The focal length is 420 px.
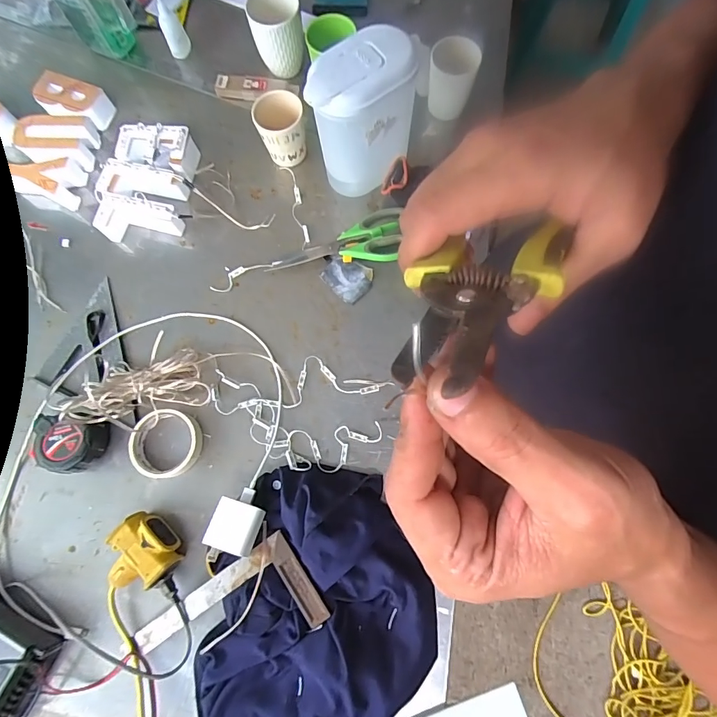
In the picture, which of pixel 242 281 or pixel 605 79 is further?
pixel 242 281

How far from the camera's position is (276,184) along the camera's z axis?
2.218 ft

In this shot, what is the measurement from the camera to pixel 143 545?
507mm

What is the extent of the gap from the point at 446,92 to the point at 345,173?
0.20 metres

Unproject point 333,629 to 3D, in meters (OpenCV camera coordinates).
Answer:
(-0.029, 0.310, 0.475)

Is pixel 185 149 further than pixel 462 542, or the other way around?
pixel 185 149

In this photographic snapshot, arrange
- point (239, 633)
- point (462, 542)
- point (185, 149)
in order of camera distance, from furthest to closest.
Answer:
point (185, 149) > point (239, 633) > point (462, 542)

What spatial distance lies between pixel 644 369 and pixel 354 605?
42.3 cm

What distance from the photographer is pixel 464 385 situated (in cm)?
12.3

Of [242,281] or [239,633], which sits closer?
[239,633]

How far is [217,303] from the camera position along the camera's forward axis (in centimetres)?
62.4

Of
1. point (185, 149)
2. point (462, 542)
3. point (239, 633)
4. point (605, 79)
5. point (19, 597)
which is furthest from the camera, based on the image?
point (185, 149)

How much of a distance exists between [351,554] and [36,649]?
1.260 feet

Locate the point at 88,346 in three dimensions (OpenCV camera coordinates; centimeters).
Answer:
(-40.6, -1.8, 62.6)

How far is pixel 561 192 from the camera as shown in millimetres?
176

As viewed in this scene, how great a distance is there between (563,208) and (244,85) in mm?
729

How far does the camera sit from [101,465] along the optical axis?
1.863 feet

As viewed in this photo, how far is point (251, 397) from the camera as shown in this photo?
1.899 ft

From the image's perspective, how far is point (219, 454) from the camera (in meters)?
0.58

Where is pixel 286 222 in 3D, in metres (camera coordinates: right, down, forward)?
(-0.112, -0.212, 0.649)

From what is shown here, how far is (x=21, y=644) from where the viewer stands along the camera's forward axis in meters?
0.49

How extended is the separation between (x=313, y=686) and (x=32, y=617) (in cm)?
36.7

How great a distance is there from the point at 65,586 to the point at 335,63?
0.73 meters
